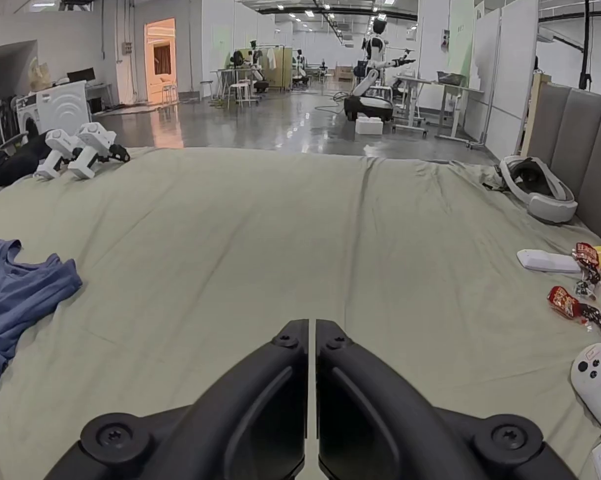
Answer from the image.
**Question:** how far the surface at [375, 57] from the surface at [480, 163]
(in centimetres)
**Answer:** 206.5

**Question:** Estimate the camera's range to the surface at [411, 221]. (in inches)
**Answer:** 21.1

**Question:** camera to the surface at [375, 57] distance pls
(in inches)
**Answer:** 124.6

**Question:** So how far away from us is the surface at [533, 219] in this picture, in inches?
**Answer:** 20.5

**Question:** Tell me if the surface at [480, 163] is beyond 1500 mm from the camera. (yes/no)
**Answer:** yes

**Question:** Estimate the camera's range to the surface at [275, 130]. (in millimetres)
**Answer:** 3444

